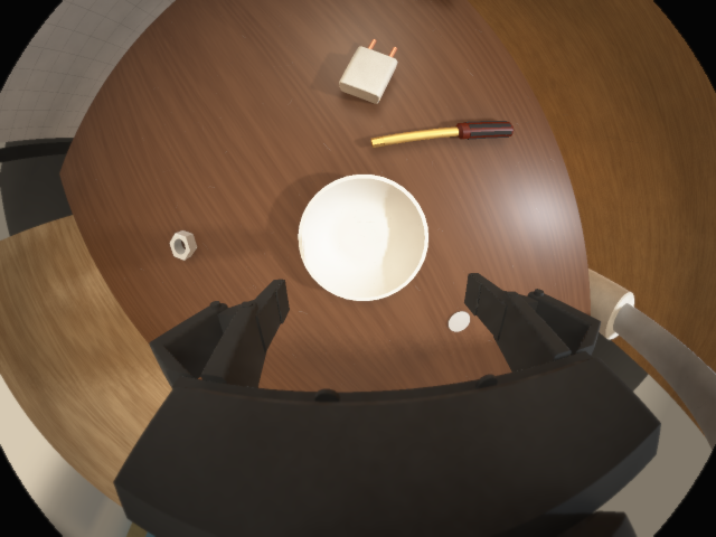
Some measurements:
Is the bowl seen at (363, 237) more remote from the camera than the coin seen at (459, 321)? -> no
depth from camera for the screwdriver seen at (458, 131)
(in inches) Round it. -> Looks like 7 inches.
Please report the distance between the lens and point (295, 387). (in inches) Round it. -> Looks like 11 inches.
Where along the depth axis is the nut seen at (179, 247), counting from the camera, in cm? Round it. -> The camera is 22 centimetres from the nut seen at (179, 247).
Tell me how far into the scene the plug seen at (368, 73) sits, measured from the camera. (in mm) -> Roughly 151 millimetres.
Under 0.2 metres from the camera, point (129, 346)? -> no
